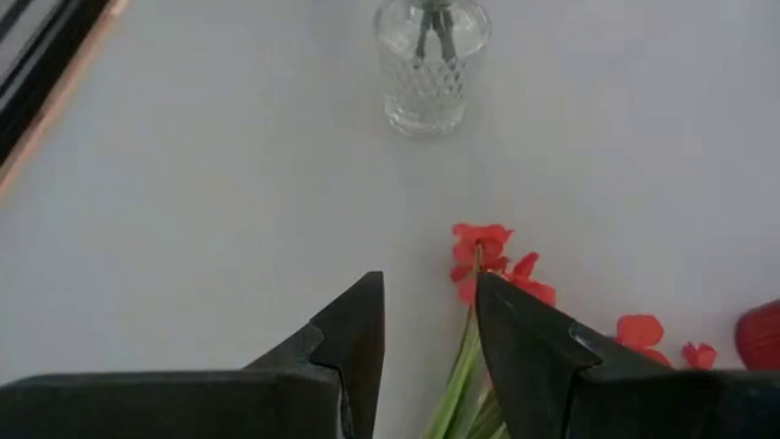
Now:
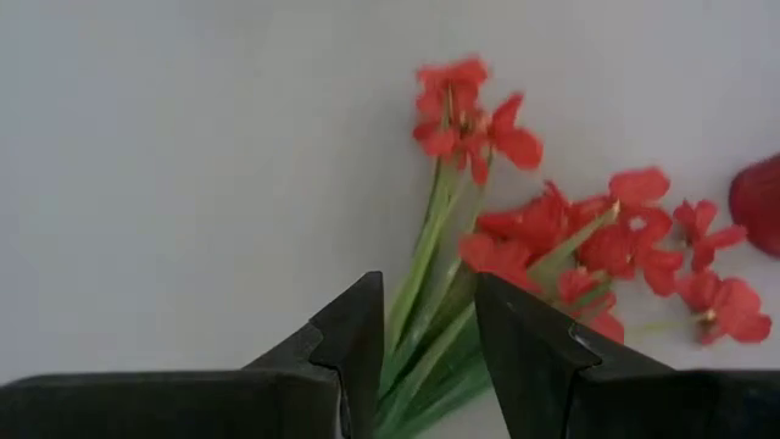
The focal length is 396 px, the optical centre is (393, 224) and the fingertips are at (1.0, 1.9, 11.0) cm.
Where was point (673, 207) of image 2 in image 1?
[677, 348]
